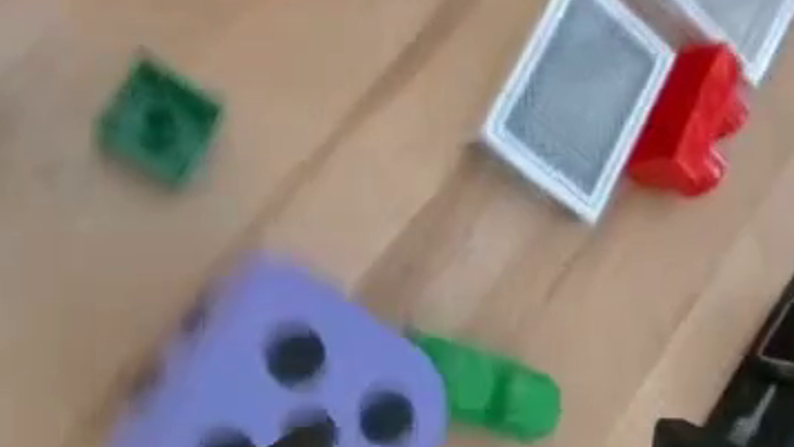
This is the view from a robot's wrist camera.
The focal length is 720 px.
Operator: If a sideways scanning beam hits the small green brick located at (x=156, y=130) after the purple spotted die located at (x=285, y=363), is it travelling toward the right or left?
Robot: left
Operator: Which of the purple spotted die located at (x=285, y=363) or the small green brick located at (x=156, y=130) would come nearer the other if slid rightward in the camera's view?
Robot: the small green brick
